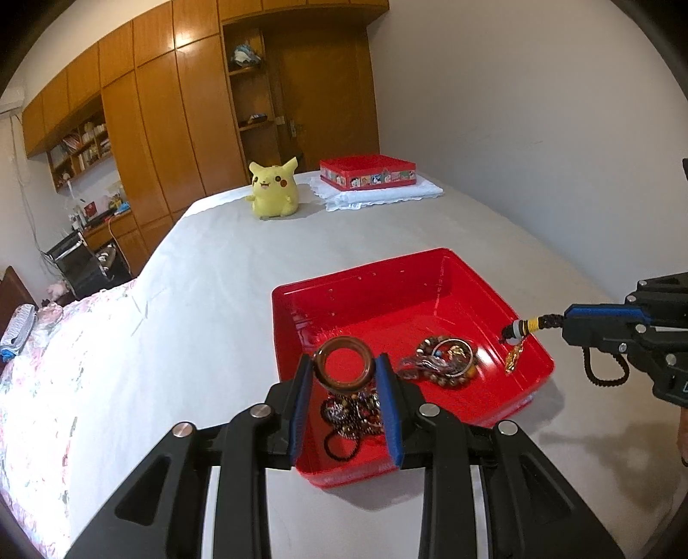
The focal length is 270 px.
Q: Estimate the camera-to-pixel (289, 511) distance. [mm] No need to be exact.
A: 173
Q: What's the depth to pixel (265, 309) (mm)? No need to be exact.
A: 390
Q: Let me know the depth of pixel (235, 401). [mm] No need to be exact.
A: 270
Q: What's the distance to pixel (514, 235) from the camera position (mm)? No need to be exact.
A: 504
